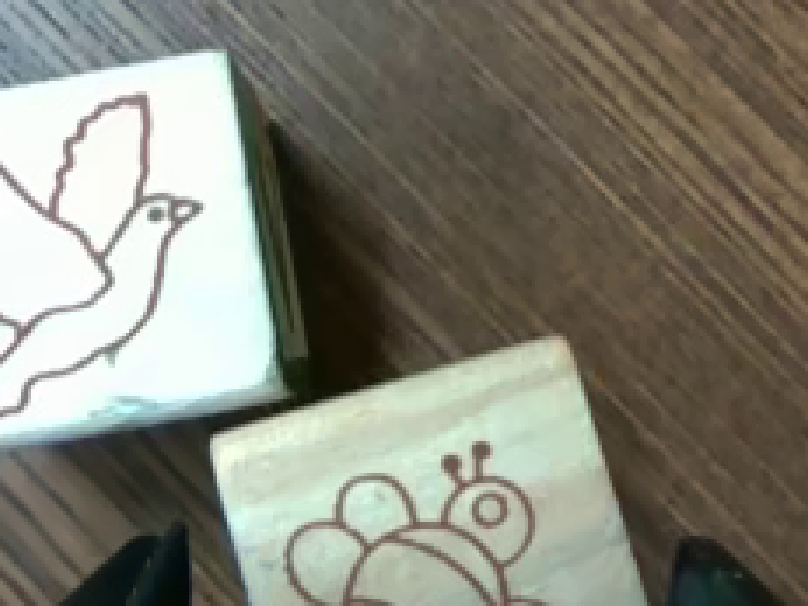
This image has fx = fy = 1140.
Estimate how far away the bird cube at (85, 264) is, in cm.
9.4
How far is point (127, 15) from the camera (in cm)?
12.8
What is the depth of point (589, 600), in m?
0.078
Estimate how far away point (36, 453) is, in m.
0.120
